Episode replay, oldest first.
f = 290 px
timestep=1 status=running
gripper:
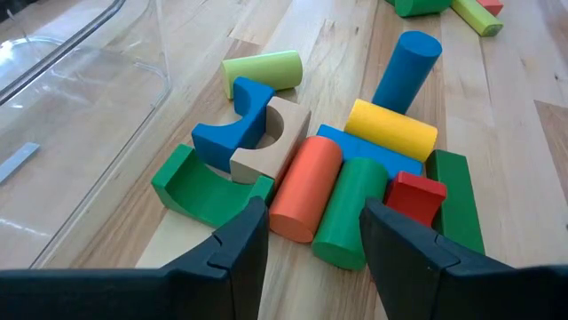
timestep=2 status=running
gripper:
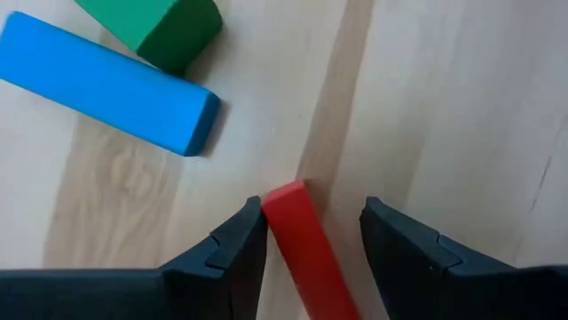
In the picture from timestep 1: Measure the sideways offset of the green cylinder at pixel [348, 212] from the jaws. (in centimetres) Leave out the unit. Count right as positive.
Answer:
2.2
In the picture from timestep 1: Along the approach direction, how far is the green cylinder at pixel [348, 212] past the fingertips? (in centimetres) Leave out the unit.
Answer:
3.8
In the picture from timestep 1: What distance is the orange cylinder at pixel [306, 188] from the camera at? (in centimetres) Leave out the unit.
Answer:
15.6
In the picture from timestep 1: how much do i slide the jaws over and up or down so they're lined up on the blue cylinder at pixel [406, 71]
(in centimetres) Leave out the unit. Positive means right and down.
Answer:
(7.2, -4.7)
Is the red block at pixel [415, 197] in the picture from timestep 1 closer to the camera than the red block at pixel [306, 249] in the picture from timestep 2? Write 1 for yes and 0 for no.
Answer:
0
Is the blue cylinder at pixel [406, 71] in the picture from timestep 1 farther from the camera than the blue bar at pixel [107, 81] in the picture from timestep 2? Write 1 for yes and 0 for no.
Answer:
1
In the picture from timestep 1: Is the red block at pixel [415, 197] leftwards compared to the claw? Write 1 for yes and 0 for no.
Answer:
0
